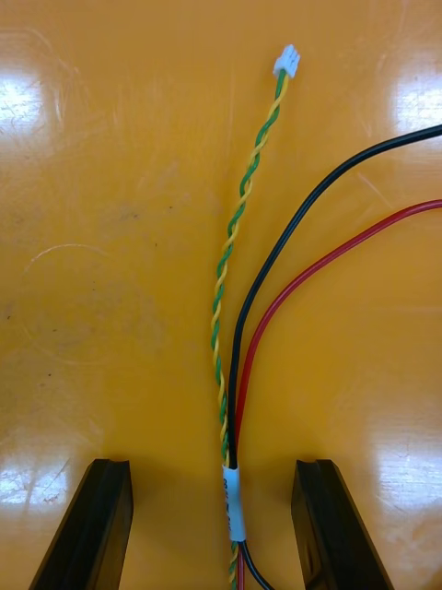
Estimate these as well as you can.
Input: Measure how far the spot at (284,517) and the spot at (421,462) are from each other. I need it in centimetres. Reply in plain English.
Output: Just about 4.2 centimetres.
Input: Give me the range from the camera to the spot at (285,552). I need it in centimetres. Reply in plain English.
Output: 10.7 centimetres, roughly.
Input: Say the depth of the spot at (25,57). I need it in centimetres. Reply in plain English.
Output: Estimated at 8.3 centimetres.
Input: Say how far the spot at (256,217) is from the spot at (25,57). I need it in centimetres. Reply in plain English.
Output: My estimate is 6.5 centimetres.
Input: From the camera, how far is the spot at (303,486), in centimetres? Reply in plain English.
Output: Around 9.1 centimetres.
